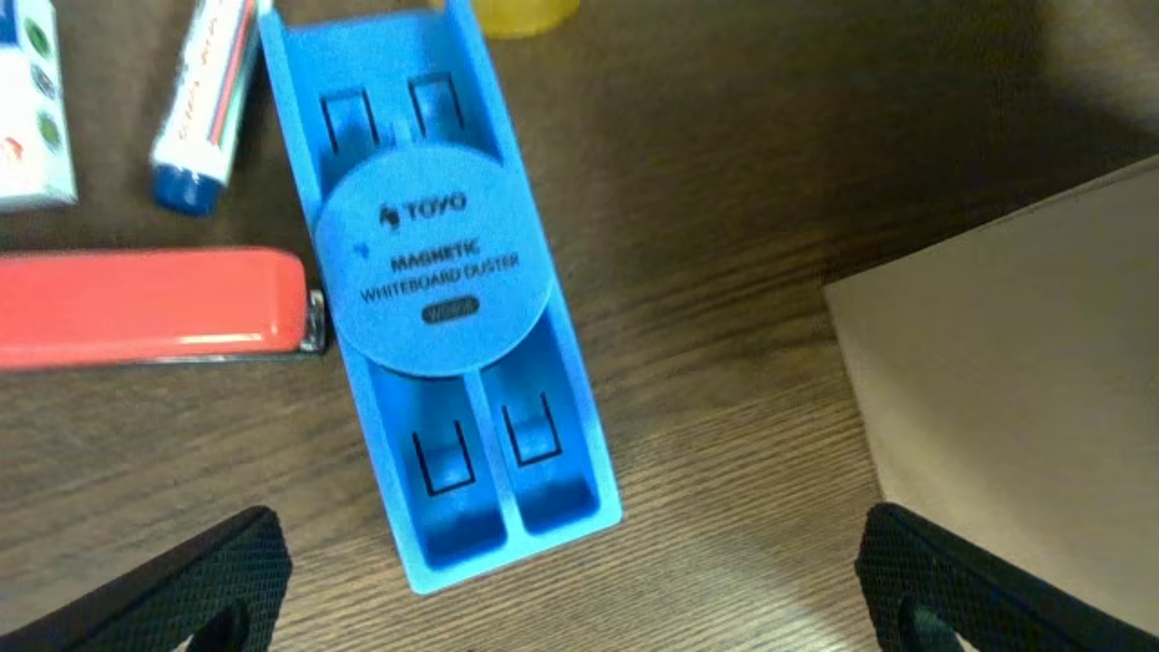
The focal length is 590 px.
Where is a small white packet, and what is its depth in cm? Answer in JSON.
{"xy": [33, 98], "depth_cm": 13.3}
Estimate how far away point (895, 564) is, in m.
0.086
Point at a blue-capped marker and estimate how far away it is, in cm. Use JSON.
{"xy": [209, 98], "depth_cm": 14.0}
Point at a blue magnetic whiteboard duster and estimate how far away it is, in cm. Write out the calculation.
Location: (444, 292)
Edge pixels: (330, 305), (546, 242)
Span in pixels = √((546 - 330)² + (305 - 242)²) = 225 px
Actual span ≈ 5.0 cm
Distance = focal length × actual span / span in pixels = 590 × 5.0 / 225 = 13.1 cm
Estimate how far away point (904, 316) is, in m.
0.151
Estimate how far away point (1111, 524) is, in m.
0.113
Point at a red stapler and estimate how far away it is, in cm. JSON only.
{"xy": [154, 308], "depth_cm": 11.1}
